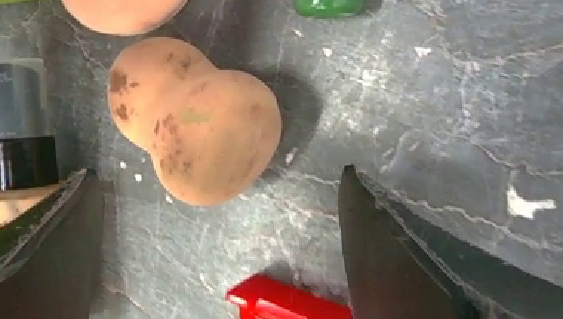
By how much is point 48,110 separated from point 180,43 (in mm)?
62

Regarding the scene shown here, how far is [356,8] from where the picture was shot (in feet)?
0.55

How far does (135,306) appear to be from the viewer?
0.22m

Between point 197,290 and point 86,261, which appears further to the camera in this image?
point 197,290

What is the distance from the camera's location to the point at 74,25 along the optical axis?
8.54 inches

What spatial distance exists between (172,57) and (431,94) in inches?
2.76

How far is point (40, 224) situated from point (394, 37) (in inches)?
4.23

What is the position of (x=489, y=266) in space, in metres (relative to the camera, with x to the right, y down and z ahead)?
(0.029, 0.015, 0.095)

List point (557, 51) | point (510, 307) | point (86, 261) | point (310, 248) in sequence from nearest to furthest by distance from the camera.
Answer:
1. point (510, 307)
2. point (86, 261)
3. point (557, 51)
4. point (310, 248)

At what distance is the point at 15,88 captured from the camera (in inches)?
7.90

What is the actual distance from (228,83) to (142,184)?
64 millimetres

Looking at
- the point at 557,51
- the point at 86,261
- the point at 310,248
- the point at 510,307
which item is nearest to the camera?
the point at 510,307

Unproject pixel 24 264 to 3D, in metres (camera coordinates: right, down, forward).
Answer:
(-0.037, 0.015, 0.091)

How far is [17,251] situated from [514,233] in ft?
0.40

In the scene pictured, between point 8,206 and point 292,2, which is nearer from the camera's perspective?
point 292,2

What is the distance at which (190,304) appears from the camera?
0.21m

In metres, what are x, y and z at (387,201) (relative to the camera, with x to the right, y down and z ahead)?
(0.020, 0.008, 0.125)

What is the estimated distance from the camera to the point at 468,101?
0.552 ft

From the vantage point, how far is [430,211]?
17.6 centimetres

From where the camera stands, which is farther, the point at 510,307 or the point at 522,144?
the point at 522,144

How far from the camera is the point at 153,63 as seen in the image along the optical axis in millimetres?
172

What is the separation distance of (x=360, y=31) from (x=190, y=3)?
56 mm

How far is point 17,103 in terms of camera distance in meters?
0.20
